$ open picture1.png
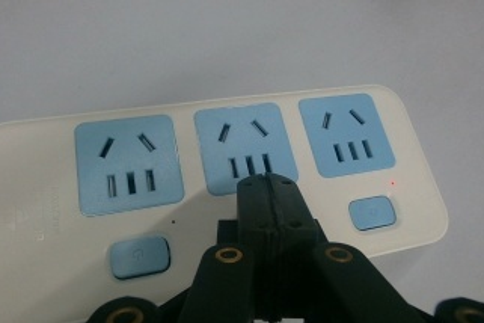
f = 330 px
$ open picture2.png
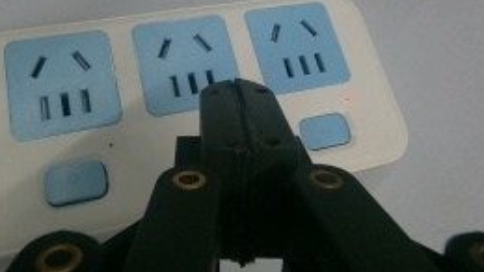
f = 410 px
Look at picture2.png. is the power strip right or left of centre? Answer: left
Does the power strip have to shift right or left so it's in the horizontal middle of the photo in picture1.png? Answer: right
